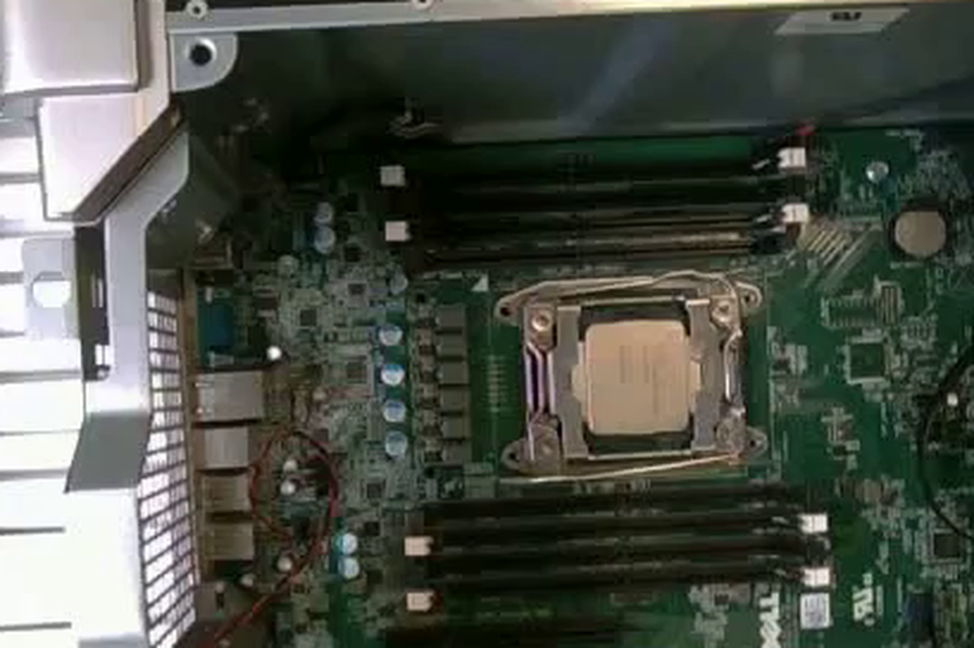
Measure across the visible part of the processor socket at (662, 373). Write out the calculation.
Physical size ~ 8.1 cm
Edge pixels: (524, 378), (738, 371)
Size in pixels = sqrt((738 - 524)**2 + (378 - 371)**2) = 214 px
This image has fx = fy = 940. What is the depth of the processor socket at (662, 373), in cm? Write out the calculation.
Distance = focal length * physical size / size in pixels = 940 * 8.1 / 214 = 35.6 cm
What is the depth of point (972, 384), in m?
0.356
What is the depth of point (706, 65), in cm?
27.9
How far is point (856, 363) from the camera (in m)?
0.358
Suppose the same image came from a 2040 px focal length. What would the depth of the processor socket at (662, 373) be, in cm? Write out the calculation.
Distance = focal length * physical size / size in pixels = 2040 * 8.1 / 214 = 77.2 cm
